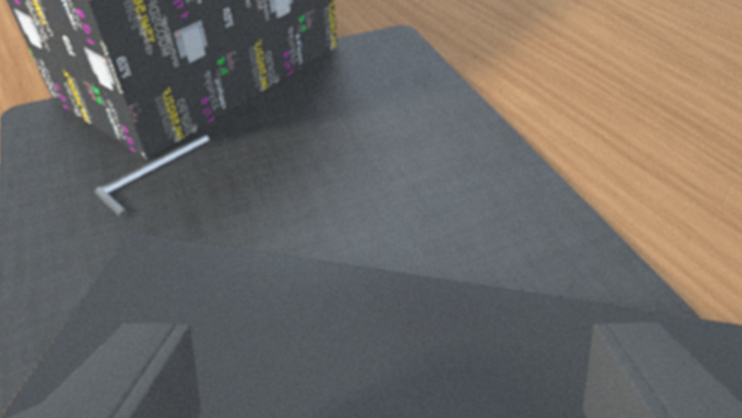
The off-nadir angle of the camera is 45 deg.
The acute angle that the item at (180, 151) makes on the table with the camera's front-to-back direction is 46 deg.
